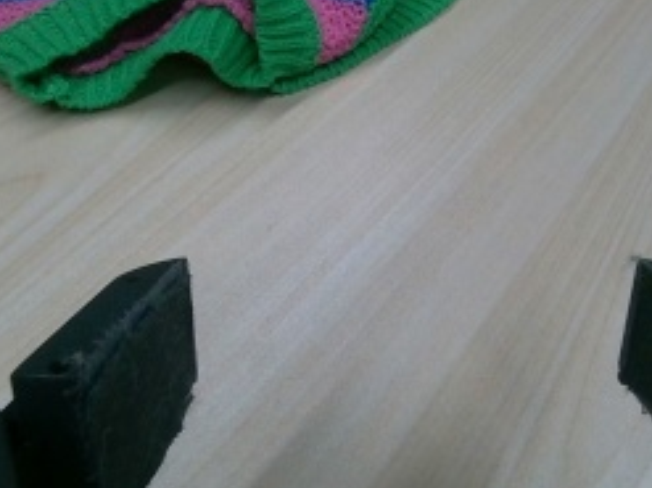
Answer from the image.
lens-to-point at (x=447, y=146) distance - 184 mm
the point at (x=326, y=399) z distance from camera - 138 mm
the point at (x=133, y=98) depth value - 195 mm
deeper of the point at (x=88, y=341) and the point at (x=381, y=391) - the point at (x=381, y=391)
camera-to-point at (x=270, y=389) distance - 139 mm
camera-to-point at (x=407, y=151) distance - 183 mm
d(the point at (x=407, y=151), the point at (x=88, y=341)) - 132 mm
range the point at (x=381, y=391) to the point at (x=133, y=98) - 128 mm
